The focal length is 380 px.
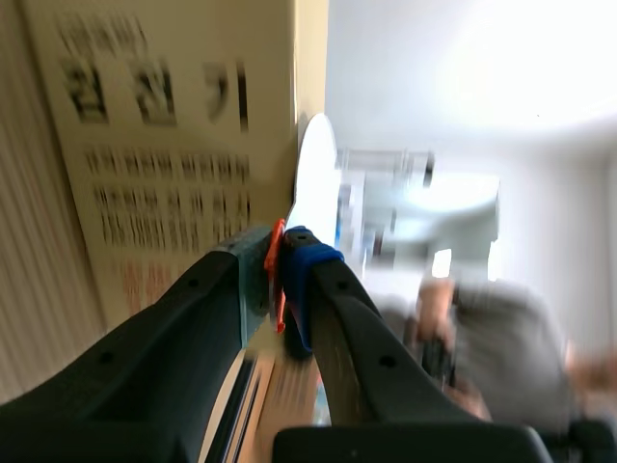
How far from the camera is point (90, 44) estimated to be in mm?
138

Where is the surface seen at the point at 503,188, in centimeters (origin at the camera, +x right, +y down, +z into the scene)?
(121.3, -26.0, 240.1)

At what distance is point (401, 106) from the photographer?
198.5 centimetres

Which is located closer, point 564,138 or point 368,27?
point 368,27

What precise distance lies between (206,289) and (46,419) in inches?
1.35

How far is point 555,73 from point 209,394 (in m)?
1.959

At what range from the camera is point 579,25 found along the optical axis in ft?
4.333

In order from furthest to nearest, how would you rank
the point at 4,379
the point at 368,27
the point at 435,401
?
the point at 368,27 → the point at 4,379 → the point at 435,401

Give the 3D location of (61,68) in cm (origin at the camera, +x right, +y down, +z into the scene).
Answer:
(-9.8, -6.2, 14.4)

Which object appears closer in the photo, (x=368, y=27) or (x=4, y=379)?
(x=4, y=379)

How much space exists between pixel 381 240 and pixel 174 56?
259.4 cm

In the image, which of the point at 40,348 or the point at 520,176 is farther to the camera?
the point at 520,176

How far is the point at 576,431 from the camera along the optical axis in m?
0.768

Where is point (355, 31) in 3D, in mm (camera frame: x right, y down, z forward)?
(160, -777, 1471)

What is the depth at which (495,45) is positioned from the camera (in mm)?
1464

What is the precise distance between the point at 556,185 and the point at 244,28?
2720 millimetres

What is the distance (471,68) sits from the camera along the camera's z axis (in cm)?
161.6

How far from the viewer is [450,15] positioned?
4.420ft

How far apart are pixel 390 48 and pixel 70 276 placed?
163.5 cm

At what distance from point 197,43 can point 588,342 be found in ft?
9.088

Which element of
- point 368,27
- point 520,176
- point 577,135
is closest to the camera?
point 368,27

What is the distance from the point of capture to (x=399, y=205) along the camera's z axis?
2701 millimetres

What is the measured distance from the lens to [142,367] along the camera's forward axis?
6.0 cm
